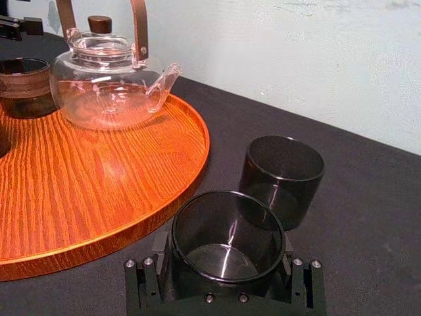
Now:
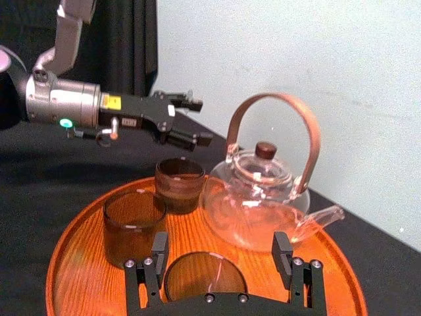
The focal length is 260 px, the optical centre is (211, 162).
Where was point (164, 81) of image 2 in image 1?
out of view
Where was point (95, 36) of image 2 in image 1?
out of view
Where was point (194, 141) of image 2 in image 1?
[15, 25]
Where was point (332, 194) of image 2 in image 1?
[206, 78]
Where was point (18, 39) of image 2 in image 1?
out of view
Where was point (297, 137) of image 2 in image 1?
[164, 27]
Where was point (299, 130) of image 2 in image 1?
[164, 18]
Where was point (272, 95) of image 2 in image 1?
out of view
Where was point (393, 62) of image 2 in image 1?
out of view
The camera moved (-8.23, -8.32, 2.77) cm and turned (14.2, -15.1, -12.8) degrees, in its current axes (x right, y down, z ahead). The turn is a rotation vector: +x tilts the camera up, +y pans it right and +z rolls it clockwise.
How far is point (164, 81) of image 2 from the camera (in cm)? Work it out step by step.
Match in image 1: out of view, so can't triangulate
Estimated depth ≈ 95.6 cm
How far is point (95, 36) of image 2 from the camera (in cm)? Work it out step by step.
Match in image 1: out of view, so can't triangulate
Estimated depth ≈ 91.7 cm
